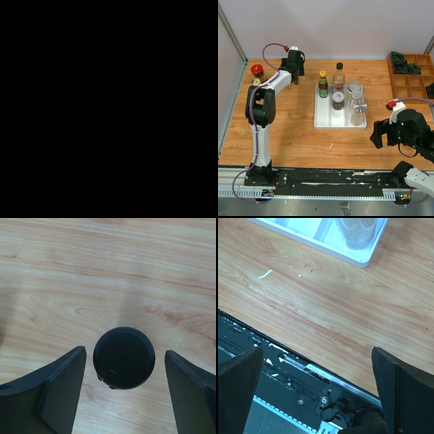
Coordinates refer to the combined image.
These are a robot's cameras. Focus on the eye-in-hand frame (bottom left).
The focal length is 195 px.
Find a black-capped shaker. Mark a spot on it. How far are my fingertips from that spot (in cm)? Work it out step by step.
Where the fingertips would meet: pixel (124, 352), depth ≈ 14.9 cm
Black-capped shaker: pixel (124, 364), depth ≈ 12.4 cm
Forward = object depth - fingertip depth = 12.4 - 14.9 = -2.5 cm
Right of the fingertips ≈ 0.0 cm
Down from the fingertips ≈ 0.5 cm
Distance = √(forward² + right² + down²) = √((-2.5)² + 0.0² + 0.5²) = 2.5 cm
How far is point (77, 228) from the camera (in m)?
0.246
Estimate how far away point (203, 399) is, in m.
0.074
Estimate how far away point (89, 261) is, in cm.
24.1
